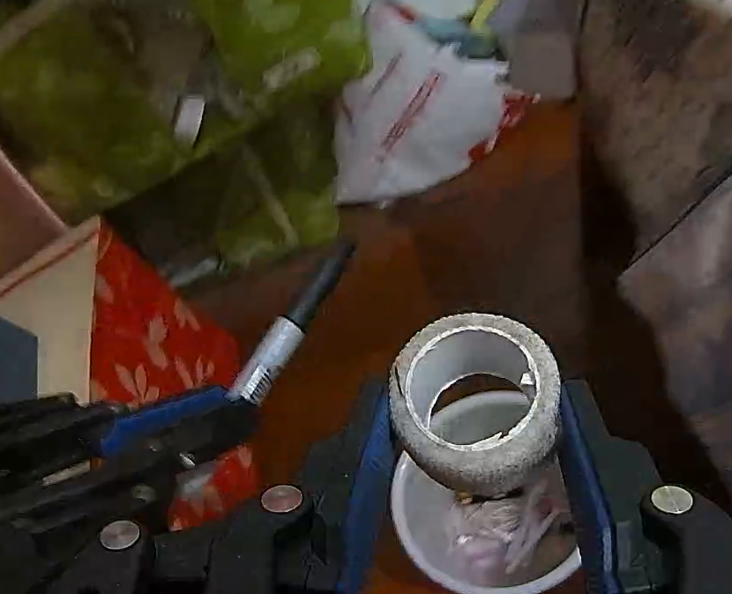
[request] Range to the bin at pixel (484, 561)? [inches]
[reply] Roughly 21.6 in
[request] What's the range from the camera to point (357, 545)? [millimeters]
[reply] Roughly 78 mm
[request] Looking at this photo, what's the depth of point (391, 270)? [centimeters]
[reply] Roughly 81.5 cm
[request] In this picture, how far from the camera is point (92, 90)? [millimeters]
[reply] Roughly 486 mm
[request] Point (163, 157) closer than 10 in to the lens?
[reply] No
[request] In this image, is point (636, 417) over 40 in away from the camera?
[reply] No
